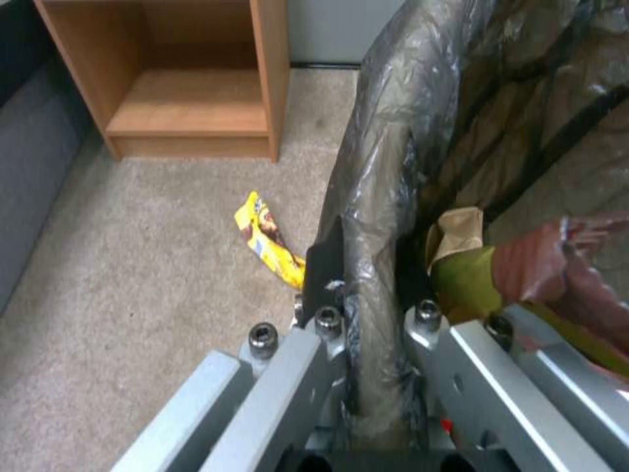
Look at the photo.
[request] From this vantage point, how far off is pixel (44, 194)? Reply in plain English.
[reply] Measured from the camera, pixel (44, 194) is 66.5cm away.
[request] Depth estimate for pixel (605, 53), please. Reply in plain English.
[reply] In this image, the depth of pixel (605, 53) is roughly 14.6cm.
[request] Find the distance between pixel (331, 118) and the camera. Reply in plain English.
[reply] The estimated depth of pixel (331, 118) from the camera is 82.8cm.
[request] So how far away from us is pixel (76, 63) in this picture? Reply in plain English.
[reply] From the viewpoint of this photo, pixel (76, 63) is 63.4cm away.
